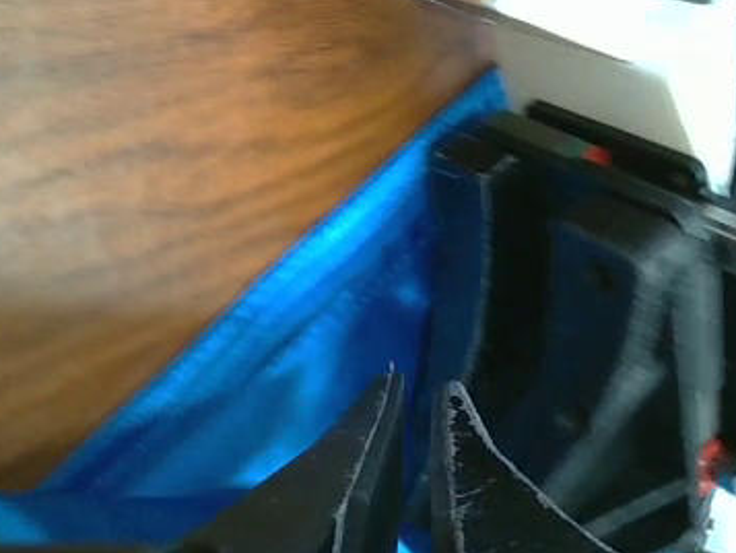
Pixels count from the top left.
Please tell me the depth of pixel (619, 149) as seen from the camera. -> 15.9 centimeters
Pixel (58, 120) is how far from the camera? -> 10.8 centimeters
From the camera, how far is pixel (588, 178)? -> 15.2 centimeters
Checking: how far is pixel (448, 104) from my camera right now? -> 18.7 centimeters
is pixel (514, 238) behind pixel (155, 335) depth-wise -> yes
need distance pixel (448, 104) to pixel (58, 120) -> 10.1 centimeters
